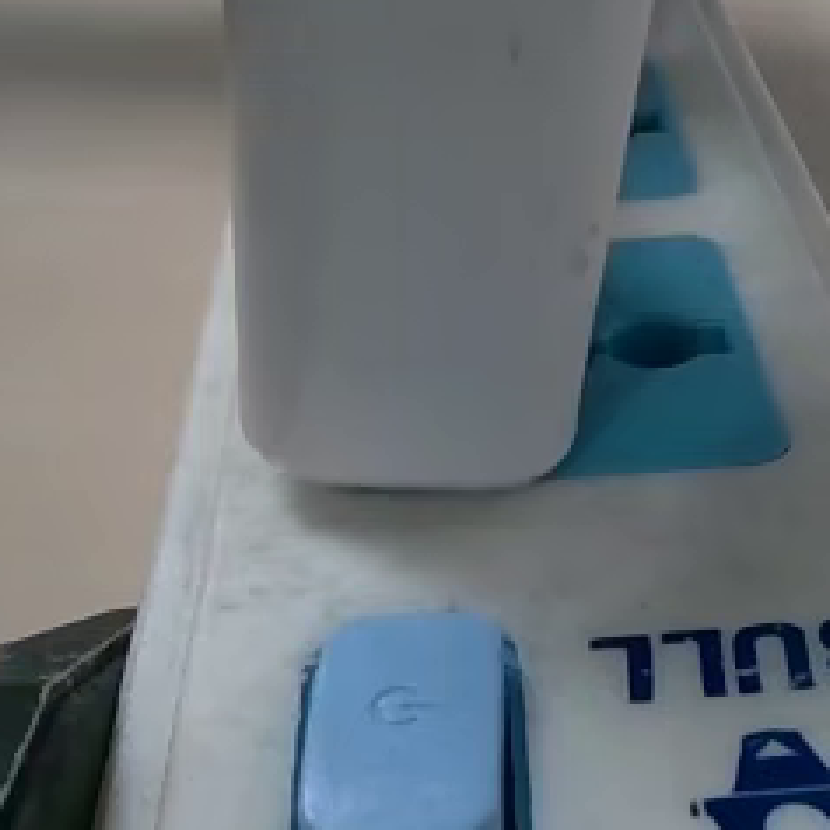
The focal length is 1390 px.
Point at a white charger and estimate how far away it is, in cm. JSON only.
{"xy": [443, 78], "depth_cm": 7.0}
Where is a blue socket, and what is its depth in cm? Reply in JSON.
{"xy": [695, 358], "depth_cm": 10.1}
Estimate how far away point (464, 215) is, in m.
0.076
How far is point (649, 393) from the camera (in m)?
0.098
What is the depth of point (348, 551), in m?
0.087
